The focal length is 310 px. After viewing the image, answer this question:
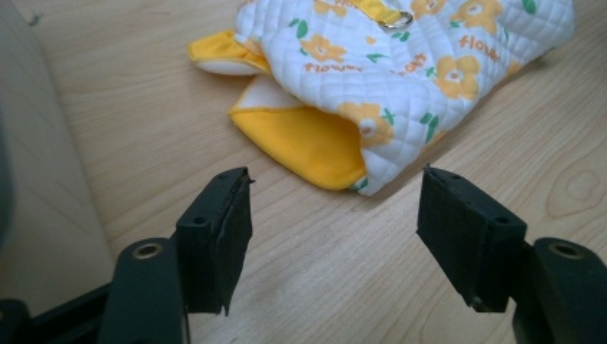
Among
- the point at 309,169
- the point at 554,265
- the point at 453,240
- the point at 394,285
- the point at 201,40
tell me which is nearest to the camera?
the point at 554,265

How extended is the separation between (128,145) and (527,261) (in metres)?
0.190

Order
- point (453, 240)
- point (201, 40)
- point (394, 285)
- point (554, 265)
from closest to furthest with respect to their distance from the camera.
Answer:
point (554, 265) → point (453, 240) → point (394, 285) → point (201, 40)

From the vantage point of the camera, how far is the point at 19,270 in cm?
7.8

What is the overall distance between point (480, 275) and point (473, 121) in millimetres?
147

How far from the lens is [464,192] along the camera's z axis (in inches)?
3.19

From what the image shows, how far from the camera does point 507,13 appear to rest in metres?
0.178

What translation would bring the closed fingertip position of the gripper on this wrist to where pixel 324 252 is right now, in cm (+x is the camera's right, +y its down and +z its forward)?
(0.0, 3.1, 3.3)

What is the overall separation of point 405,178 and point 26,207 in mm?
156

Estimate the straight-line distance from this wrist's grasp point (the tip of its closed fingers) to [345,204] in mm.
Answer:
49

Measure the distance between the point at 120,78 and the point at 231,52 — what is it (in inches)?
3.17

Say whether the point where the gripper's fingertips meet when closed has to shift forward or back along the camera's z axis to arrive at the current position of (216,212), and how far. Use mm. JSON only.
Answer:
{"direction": "back", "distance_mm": 41}

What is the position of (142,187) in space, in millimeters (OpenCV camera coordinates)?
(-85, 8, 164)

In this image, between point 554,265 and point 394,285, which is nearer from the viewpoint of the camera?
point 554,265

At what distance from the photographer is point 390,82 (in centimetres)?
15.3

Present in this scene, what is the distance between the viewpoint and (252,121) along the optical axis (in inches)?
6.77

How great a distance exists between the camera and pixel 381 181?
152mm

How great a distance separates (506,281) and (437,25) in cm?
16.9

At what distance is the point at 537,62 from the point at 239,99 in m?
0.213

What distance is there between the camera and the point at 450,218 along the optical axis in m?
0.084

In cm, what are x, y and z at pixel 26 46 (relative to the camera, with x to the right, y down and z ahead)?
(-15.9, -7.2, 17.8)

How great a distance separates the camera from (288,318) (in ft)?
0.432

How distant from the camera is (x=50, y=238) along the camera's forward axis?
92 mm

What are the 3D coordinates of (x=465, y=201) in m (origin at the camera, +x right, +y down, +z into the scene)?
(0.041, 0.007, 0.077)

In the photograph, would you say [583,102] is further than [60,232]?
Yes

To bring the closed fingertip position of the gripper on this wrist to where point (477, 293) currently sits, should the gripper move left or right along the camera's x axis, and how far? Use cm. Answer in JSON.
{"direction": "right", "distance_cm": 3.2}

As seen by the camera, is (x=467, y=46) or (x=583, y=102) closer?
(x=467, y=46)
